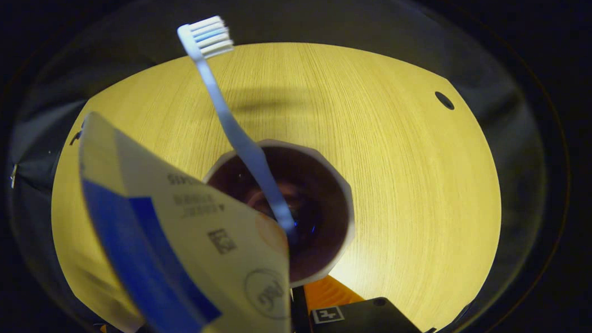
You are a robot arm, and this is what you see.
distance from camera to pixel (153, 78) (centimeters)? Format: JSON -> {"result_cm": 24.5}
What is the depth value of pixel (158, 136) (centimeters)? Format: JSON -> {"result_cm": 19.2}
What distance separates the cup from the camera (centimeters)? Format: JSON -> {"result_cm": 9.4}
